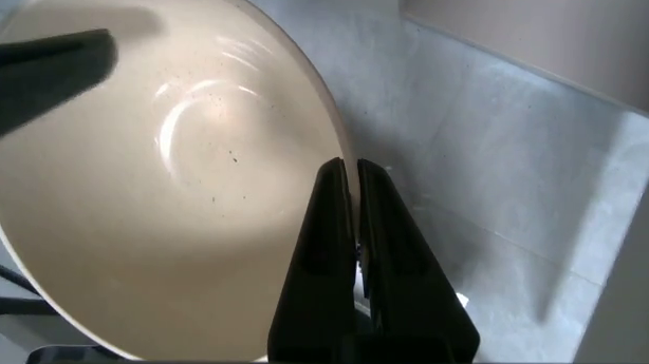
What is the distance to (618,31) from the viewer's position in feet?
1.311

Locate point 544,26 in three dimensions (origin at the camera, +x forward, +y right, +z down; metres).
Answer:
(0.418, 0.270, -0.190)

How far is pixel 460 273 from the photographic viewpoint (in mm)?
607

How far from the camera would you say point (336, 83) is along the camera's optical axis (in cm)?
63.1

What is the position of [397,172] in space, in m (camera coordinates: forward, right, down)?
(0.615, 0.131, -0.017)

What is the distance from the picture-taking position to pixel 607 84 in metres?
0.412

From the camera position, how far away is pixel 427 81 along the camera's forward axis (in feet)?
1.850

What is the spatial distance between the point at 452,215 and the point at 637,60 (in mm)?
315

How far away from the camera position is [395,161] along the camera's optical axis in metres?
0.616

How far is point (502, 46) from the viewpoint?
0.436 metres

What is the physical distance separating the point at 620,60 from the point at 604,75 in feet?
0.071

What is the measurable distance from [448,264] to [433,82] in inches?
12.37

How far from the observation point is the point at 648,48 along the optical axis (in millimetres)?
395

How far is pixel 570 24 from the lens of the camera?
411 mm

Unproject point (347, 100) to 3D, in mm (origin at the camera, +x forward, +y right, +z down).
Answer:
(630, 42, -148)
